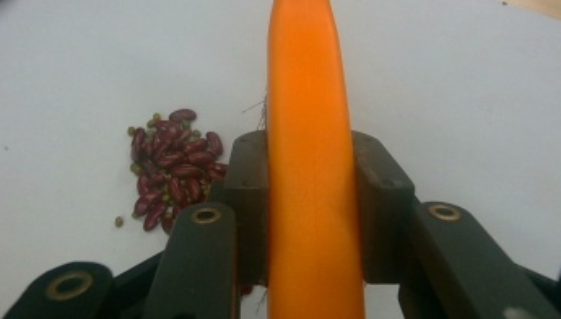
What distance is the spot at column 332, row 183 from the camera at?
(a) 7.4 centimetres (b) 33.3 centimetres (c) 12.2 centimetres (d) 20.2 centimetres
a
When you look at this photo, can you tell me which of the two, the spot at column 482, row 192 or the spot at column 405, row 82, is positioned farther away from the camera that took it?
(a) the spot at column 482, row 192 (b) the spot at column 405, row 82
b
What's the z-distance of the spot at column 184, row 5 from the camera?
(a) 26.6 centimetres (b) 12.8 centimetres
a
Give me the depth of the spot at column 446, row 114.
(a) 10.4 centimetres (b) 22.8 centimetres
b
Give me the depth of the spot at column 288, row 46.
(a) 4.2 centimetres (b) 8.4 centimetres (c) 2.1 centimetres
b
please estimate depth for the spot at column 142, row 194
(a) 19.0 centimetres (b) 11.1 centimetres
a
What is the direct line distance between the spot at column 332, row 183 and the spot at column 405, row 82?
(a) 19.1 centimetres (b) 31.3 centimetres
a
